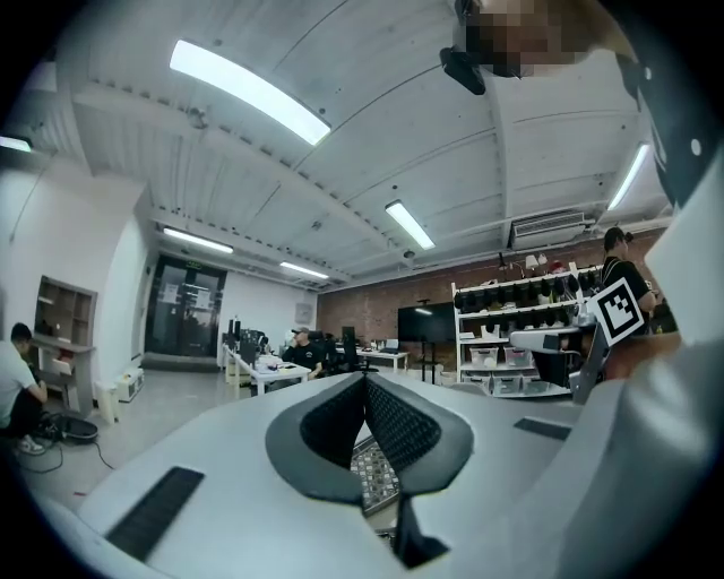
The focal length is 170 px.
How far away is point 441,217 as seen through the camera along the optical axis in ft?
8.00

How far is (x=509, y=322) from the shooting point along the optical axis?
2.08 meters

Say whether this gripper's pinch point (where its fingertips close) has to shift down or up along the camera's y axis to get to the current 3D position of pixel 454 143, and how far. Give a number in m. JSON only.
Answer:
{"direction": "up", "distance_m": 1.486}

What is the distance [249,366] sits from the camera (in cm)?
159.3

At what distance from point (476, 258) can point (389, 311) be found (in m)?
2.32

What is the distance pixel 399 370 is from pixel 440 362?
0.94m

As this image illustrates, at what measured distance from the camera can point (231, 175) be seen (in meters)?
1.53

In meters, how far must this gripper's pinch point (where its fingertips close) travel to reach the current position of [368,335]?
4.47

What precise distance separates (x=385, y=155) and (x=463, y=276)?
2824 mm

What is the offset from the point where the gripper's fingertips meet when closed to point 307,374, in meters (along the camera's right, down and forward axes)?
(-0.629, 0.906, 1.644)

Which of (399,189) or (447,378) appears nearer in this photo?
(399,189)

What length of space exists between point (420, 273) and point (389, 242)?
1201 millimetres

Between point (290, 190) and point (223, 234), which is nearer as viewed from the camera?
point (290, 190)

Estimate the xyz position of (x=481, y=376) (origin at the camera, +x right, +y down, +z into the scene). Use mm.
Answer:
(1861, 1361, 2202)

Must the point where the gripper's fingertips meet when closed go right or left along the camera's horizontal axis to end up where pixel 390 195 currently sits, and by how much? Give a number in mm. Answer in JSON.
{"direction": "right", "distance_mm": 359}

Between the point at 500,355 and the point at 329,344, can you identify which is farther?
the point at 329,344

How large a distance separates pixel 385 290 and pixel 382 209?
94.26 inches

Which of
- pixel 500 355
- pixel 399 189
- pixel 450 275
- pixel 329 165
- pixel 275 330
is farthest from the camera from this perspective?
pixel 275 330

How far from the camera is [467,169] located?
1518mm

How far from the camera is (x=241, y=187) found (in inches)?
68.38

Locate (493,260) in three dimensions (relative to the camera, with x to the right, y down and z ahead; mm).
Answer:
(2653, -585, 2948)

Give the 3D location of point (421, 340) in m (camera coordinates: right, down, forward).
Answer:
(1.158, 1.018, 3.199)

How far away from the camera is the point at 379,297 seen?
4.46 metres

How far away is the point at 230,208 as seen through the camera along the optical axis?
2.08 m

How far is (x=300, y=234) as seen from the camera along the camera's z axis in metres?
2.95

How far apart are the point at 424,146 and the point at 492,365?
116.81 inches

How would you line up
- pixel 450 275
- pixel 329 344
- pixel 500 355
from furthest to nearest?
1. pixel 329 344
2. pixel 450 275
3. pixel 500 355
